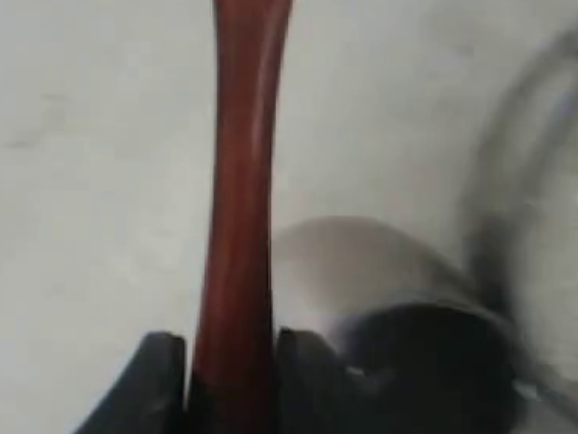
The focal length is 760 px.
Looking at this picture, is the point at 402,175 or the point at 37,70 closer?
the point at 37,70

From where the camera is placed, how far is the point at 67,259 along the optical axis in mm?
227

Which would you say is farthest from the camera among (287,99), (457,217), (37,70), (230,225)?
(457,217)

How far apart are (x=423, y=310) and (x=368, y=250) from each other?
0.103ft

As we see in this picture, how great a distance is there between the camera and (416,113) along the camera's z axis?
0.789 ft

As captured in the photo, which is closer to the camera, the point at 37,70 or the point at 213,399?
the point at 213,399

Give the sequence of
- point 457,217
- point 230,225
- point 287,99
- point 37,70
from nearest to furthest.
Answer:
point 230,225
point 37,70
point 287,99
point 457,217

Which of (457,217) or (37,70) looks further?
(457,217)

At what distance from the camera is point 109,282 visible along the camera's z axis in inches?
9.14

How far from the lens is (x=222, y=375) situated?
10.1 centimetres

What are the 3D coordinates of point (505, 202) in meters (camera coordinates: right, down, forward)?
(0.071, -0.005, 0.256)

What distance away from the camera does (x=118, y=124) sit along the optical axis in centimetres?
21.9

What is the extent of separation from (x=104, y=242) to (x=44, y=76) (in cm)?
5.2

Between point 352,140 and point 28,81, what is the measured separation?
98 mm

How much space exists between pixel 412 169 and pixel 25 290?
126mm

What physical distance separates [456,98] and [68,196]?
4.84 inches

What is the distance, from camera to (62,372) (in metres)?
0.237

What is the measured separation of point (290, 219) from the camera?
0.240 meters

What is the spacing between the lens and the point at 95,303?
0.764ft

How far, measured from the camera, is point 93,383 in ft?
0.789

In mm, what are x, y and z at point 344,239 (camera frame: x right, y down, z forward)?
(18, 7, 246)

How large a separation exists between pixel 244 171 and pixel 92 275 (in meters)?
0.146

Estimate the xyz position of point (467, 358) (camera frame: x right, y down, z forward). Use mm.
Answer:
(50, 40, 223)
